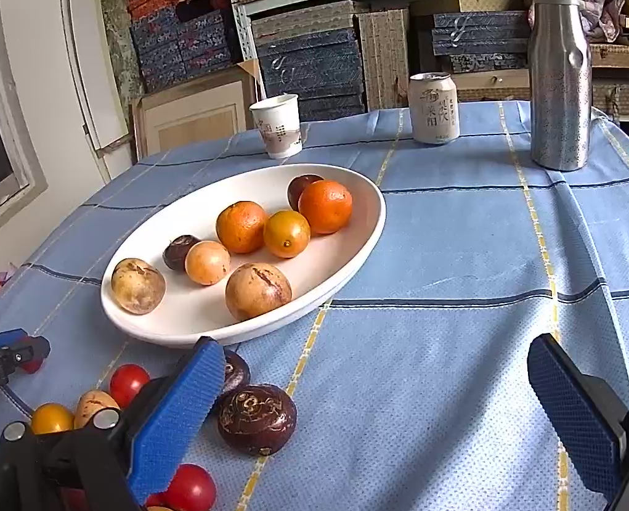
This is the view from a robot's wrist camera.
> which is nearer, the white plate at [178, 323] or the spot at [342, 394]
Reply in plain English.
The spot at [342, 394] is the nearer one.
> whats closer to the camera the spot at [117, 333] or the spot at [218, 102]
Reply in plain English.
the spot at [117, 333]
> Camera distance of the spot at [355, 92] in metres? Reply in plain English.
1.307 meters, roughly.
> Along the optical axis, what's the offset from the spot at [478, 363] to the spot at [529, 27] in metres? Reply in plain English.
Around 0.766 meters deeper.
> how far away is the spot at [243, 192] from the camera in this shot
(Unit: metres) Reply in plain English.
Depth: 0.416 meters.
